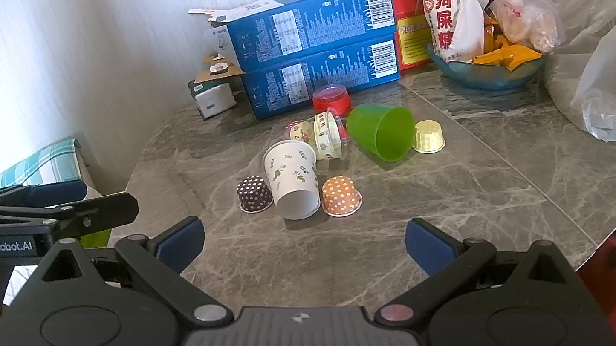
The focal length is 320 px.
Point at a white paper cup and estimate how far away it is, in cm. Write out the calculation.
Location: (291, 159)
Opposite edges: (285, 141), (304, 218)
Apparent span = √((304 - 285)² + (218 - 141)²) = 79 px
Real span ≈ 9.9 cm
Depth = focal length · real span / apparent span = 320 · 9.9 / 79 = 40.1 cm
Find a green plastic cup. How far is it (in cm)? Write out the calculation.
Location: (386, 131)
Opposite edges: (347, 130), (414, 136)
Apparent span = √((414 - 347)² + (136 - 130)²) = 67 px
Real span ≈ 9.4 cm
Depth = focal length · real span / apparent span = 320 · 9.4 / 67 = 44.9 cm
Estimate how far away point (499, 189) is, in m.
0.327
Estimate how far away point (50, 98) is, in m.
0.708
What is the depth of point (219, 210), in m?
0.430
